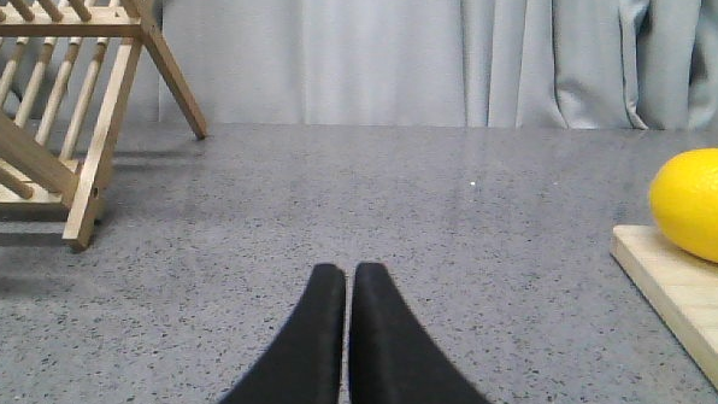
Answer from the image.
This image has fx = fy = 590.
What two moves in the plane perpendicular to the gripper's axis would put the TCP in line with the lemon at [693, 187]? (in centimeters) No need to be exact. Right by 19 centimeters; down by 7 centimeters.
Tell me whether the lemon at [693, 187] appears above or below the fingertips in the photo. Above.
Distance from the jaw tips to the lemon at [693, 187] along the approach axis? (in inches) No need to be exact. 8 inches.
